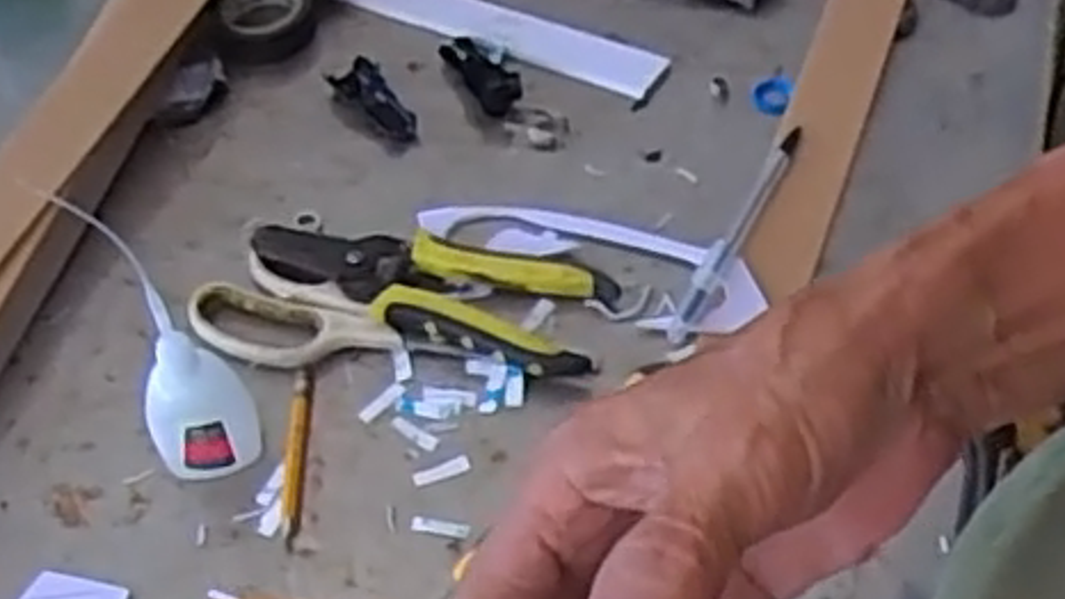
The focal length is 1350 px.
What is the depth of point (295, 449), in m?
0.588
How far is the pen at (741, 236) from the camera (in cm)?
64.6
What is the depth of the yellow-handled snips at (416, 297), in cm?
63.7
